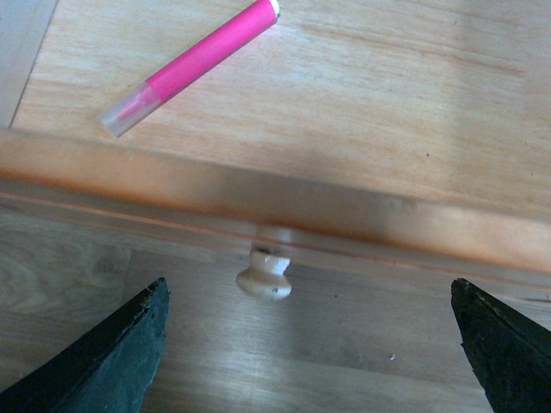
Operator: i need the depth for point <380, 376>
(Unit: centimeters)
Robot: 46.2 cm
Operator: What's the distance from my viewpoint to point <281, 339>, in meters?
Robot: 0.470 m
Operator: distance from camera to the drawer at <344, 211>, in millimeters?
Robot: 88 mm
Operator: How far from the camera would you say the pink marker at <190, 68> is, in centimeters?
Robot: 20.4 cm
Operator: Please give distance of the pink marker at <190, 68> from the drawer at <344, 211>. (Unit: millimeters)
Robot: 159 mm
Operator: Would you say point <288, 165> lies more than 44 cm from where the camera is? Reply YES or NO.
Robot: NO
